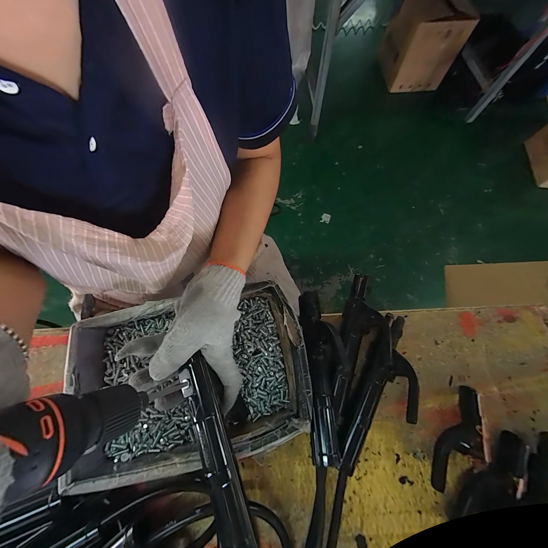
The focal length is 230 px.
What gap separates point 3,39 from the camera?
119 mm

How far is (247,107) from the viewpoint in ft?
0.74

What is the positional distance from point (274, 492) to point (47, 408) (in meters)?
0.27

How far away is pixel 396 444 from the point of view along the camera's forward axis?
0.28m

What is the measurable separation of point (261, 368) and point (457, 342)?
0.27 meters

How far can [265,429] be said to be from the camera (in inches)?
9.75

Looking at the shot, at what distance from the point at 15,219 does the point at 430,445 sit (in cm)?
45.7

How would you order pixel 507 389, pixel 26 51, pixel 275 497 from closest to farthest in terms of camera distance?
pixel 26 51 < pixel 275 497 < pixel 507 389

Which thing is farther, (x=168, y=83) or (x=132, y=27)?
(x=168, y=83)

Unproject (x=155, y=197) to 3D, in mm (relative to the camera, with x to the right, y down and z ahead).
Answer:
(-115, -74, 224)

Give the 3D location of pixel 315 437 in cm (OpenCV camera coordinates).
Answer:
(4.4, 17.3, 24.6)

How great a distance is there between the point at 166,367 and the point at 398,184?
1483 millimetres

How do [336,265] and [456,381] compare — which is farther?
[336,265]

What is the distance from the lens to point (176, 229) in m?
0.21

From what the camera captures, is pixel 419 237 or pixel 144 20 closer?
pixel 144 20

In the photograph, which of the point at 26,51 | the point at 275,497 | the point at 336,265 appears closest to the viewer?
the point at 26,51

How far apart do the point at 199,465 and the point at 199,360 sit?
0.10m

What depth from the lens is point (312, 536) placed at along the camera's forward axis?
9.36 inches

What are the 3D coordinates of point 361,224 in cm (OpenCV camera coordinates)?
(53.9, -30.0, 141.4)

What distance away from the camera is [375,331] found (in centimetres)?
30.3

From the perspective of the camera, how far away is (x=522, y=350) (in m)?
0.32

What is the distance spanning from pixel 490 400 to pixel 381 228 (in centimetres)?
113.0

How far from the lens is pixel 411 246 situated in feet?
3.96
